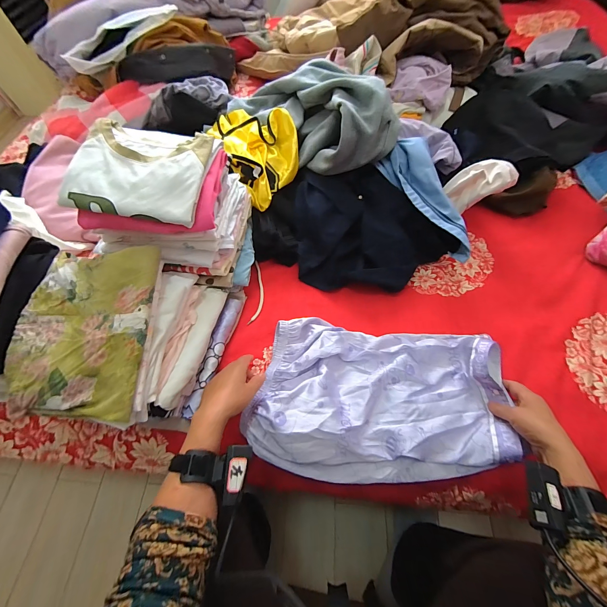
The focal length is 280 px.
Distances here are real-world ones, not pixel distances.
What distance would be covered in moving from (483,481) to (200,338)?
0.543m

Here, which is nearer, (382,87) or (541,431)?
(541,431)

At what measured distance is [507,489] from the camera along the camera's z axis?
451 millimetres

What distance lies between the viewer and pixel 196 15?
950 millimetres

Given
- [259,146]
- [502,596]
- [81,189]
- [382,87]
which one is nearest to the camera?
[502,596]

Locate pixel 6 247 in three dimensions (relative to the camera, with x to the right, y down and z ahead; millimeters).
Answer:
(-498, -94, 463)

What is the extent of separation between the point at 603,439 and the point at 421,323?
342 mm

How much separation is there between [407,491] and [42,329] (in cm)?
65.8

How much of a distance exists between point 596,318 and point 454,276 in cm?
28.0

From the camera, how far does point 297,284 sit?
25.32 inches

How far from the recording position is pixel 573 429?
48.6cm

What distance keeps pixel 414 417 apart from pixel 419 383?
0.063 meters

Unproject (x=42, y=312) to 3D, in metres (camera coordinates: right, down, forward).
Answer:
(-0.412, 0.015, 0.437)

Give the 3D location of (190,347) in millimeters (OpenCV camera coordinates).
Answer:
(-198, 77, 485)

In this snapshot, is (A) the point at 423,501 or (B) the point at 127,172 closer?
(B) the point at 127,172

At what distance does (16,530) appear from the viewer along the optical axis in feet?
2.436

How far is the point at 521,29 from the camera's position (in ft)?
3.743

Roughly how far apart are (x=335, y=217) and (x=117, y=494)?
98.7 centimetres

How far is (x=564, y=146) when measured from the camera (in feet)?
2.341

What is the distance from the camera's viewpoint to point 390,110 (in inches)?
23.47

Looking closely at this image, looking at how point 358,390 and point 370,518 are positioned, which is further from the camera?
point 370,518

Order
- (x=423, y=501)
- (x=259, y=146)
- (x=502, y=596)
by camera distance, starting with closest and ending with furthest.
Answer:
(x=502, y=596) < (x=423, y=501) < (x=259, y=146)

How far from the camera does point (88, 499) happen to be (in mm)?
765
